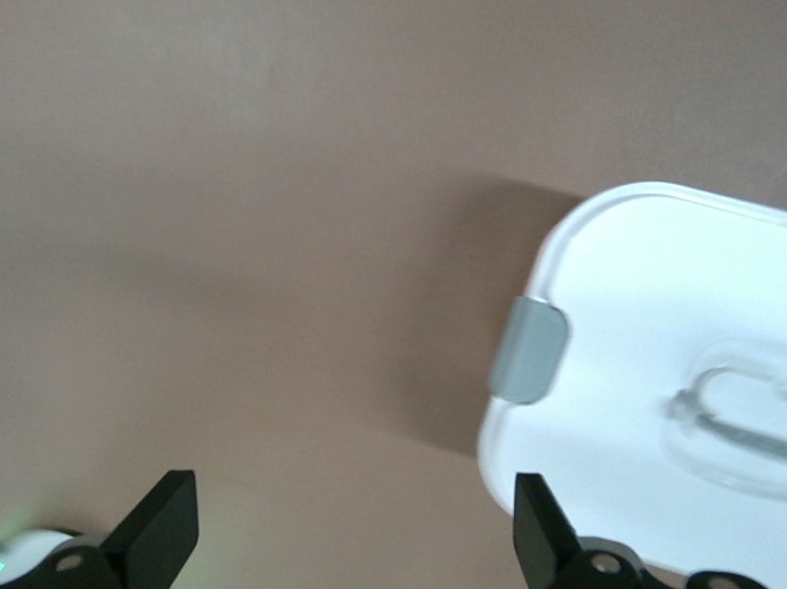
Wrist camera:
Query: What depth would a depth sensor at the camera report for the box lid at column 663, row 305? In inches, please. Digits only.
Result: 12
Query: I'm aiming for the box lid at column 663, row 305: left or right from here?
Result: right
